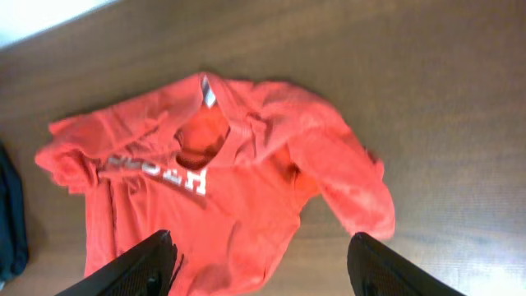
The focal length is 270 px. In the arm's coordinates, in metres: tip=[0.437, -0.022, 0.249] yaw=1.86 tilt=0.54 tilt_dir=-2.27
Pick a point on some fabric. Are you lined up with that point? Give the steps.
Fabric: pixel (207, 171)
Where the gripper would land: (322, 180)
Gap right in the image ≈ -0.169 m
Gap up in the image ≈ 0.003 m
Image right, in the arm's axes = (cos(yaw), sin(yaw)) = (cos(1.86), sin(1.86)) = (-0.285, 0.958)
Image up, in the arm's axes = (-sin(yaw), cos(yaw)) = (-0.958, -0.285)
Move = gap right · image right + gap up · image up = -0.169 · (-0.285, 0.958) + 0.003 · (-0.958, -0.285) = (0.045, -0.163) m
Target = tip + move = (0.437, -0.022) + (0.045, -0.163) = (0.482, -0.185) m
Length of the move = √(0.045² + (-0.163)²) = 0.169 m
Lined up (within 0.02 m)? 0.169 ≥ 0.02, so no
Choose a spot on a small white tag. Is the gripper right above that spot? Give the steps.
Small white tag: pixel (209, 94)
Where the gripper would land: (322, 180)
Gap right in the image ≈ -0.156 m
Gap up in the image ≈ 0.112 m
Image right, in the arm's axes = (cos(yaw), sin(yaw)) = (cos(1.86), sin(1.86)) = (-0.285, 0.958)
Image up, in the arm's axes = (-sin(yaw), cos(yaw)) = (-0.958, -0.285)
Move = gap right · image right + gap up · image up = -0.156 · (-0.285, 0.958) + 0.112 · (-0.958, -0.285) = (-0.063, -0.181) m
Target = tip + move = (0.437, -0.022) + (-0.063, -0.181) = (0.374, -0.203) m
Length of the move = √((-0.063)² + (-0.181)²) = 0.192 m
Lined up (within 0.02 m)? 0.192 ≥ 0.02, so no
